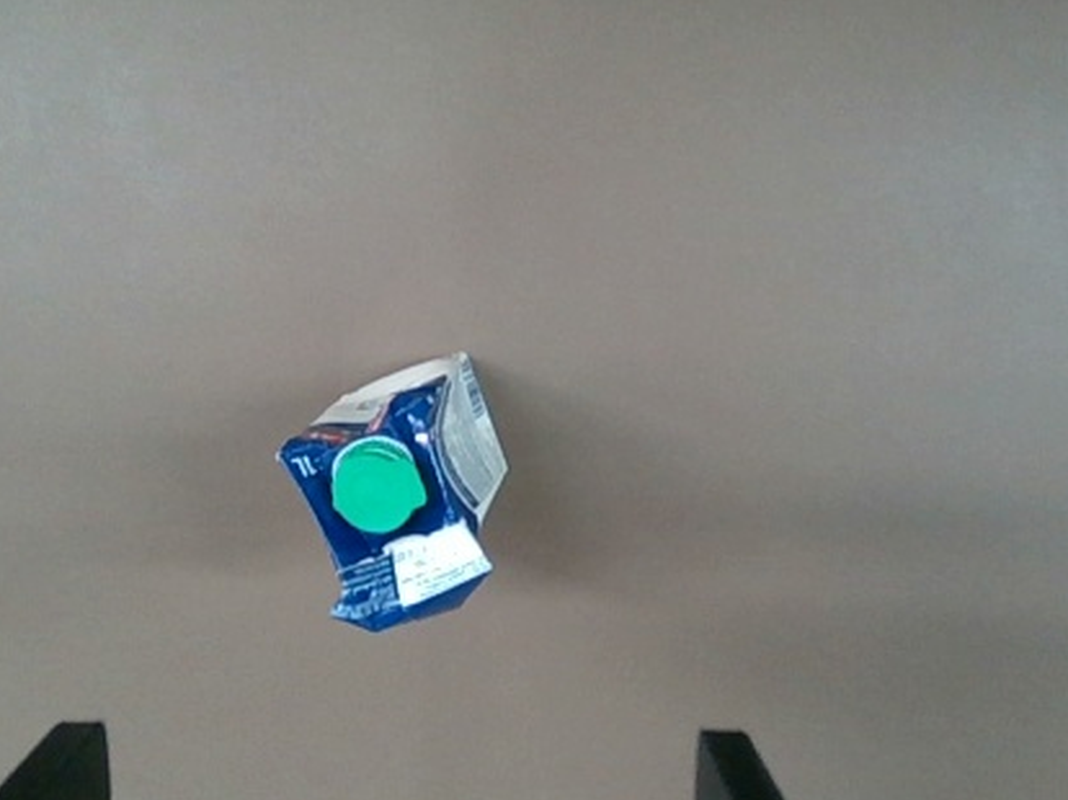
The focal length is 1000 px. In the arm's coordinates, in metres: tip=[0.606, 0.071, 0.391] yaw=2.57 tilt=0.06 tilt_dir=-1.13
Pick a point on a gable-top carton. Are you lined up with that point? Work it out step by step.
Gable-top carton: at (395, 499)
Going straight down, the gripper lands at: (482, 456)
Error right in the image ≈ -0.026 m
Error up in the image ≈ 0.005 m (as if seen from straight overhead; perspective puts the point's pixel below the landing spot)
Image right, in the arm's axes = (cos(yaw), sin(yaw)) = (cos(2.57), sin(2.57)) = (-0.841, 0.541)
Image up, in the arm's axes = (-sin(yaw), cos(yaw)) = (-0.541, -0.841)
Move = error right × image right + error up × image up = -0.026 × (-0.841, 0.541) + 0.005 × (-0.541, -0.841) = (0.019, -0.018) m
Target = tip + move = (0.606, 0.071) + (0.019, -0.018) = (0.625, 0.053) m
Length of the move = √(0.019² + (-0.018)²) = 0.026 m
Lined up (within 0.02 m)? 0.026 ≥ 0.02, so no
